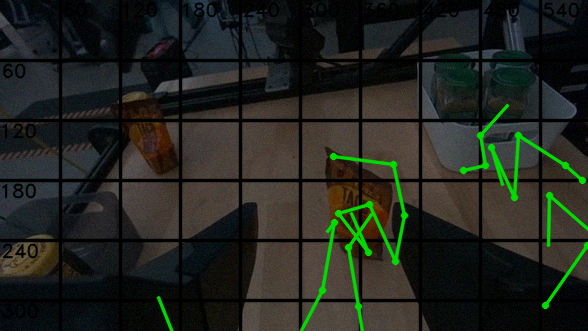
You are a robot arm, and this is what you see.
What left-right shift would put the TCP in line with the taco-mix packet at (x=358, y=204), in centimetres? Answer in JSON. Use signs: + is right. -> {"right_cm": 5.0}
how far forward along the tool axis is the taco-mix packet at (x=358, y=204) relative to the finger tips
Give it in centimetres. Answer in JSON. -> {"value_cm": 16.4}
